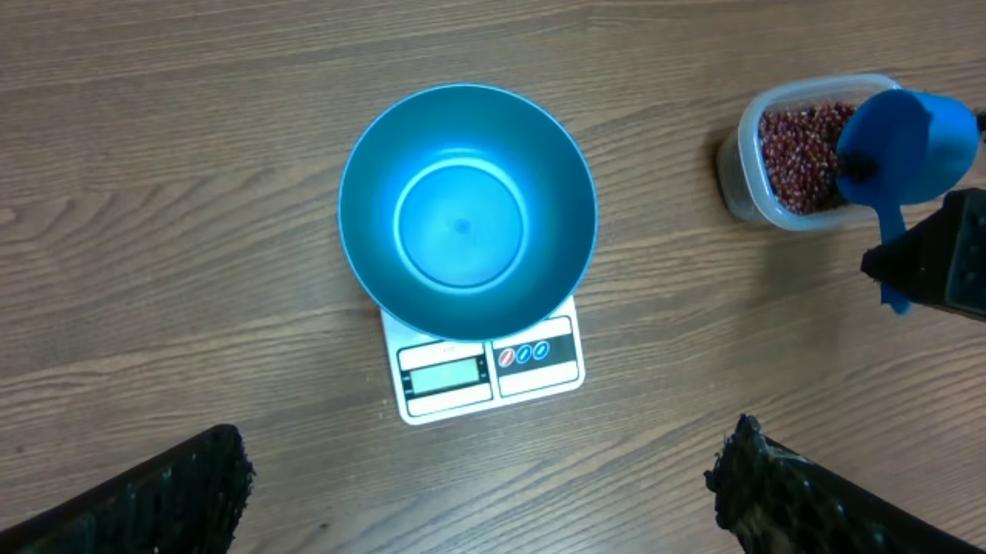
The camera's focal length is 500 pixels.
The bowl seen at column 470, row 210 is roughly 167 millimeters across.
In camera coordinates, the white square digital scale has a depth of 394 millimeters.
